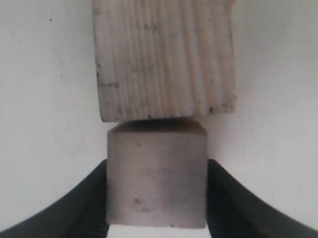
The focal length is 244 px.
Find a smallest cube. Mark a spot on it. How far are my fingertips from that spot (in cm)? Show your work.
Where the fingertips would meet: pixel (157, 174), depth ≈ 12.0 cm
Smallest cube: pixel (156, 175), depth ≈ 9.1 cm
Forward = object depth - fingertip depth = 9.1 - 12.0 = -2.9 cm
Right of the fingertips ≈ 0.0 cm
Down from the fingertips ≈ -0.7 cm
Straight-line distance = √(forward² + right² + down²) = √((-2.9)² + 0.0² + (-0.7)²) = 3.0 cm
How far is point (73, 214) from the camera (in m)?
0.072
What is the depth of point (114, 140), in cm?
9.2
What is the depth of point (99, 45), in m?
0.084
